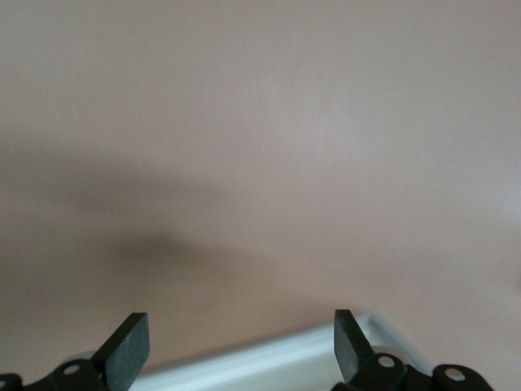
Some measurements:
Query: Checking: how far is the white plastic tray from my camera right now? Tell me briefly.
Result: Depth: 0.316 metres.
